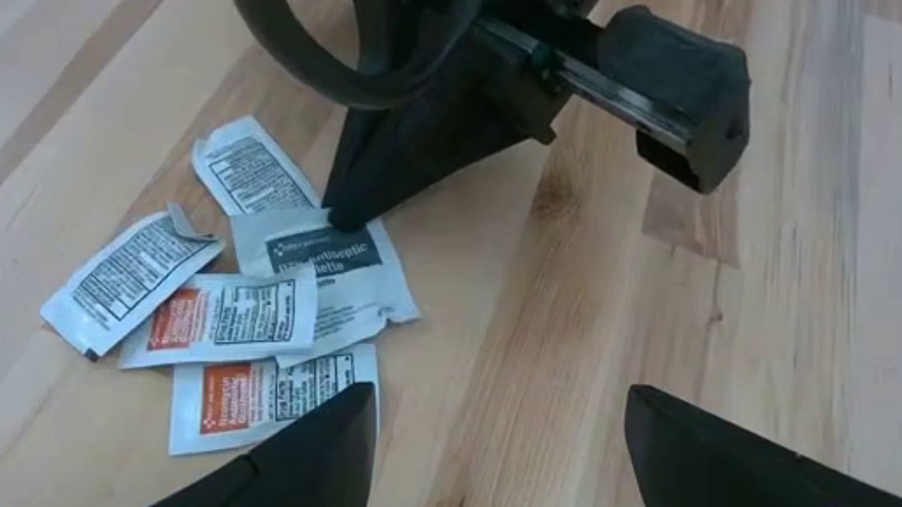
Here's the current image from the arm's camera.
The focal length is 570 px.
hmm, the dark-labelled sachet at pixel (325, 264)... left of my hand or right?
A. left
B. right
A
